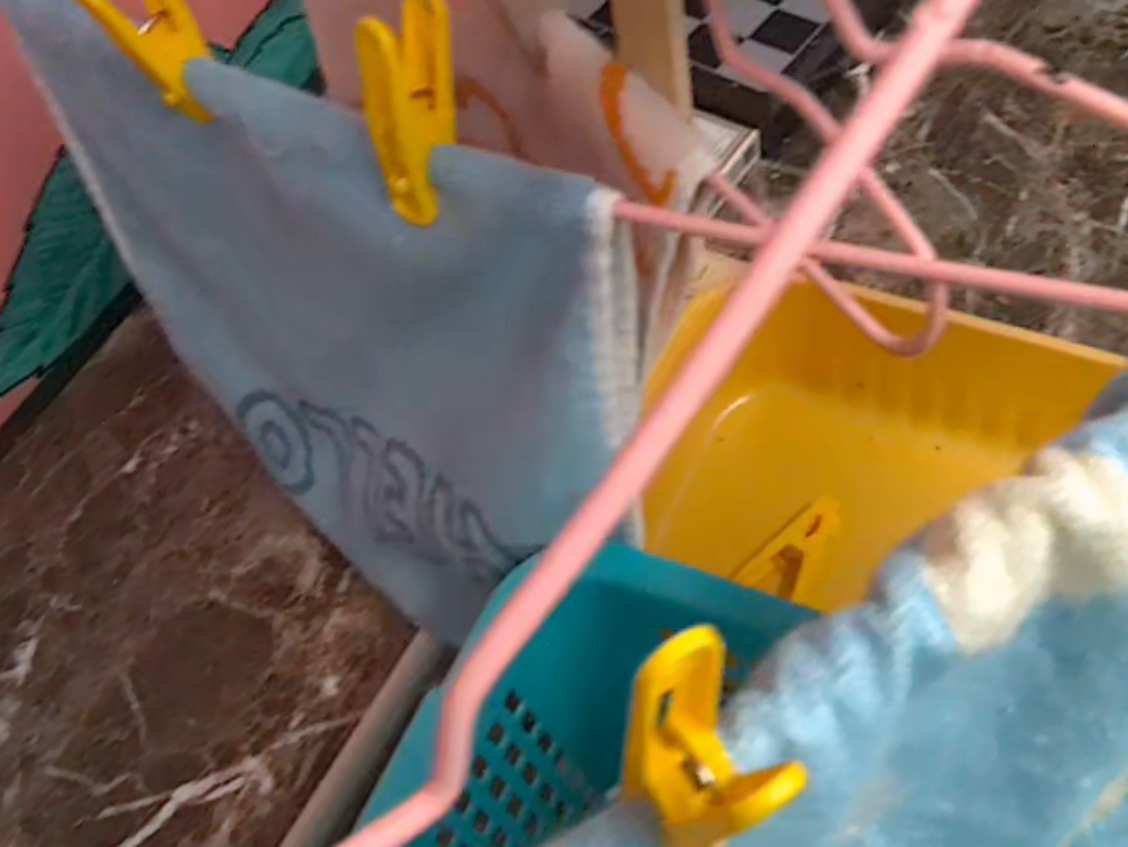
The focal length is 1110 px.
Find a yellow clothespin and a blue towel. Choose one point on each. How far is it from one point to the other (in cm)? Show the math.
Yellow clothespin: pixel (684, 779), depth: about 17.0 cm
Blue towel: pixel (1070, 716), depth: about 20.7 cm
Offset in the image plane: about 7.2 cm
Depth offset = 20.7 - 17.0 = 3.7 cm
Straight-line distance = sqrt(offset in the image plane^2 + depth offset^2) = sqrt(7.2^2 + 3.7^2) = 8.1 cm
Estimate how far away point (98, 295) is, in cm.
63.2
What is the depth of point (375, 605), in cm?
48.2
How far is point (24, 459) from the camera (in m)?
0.55
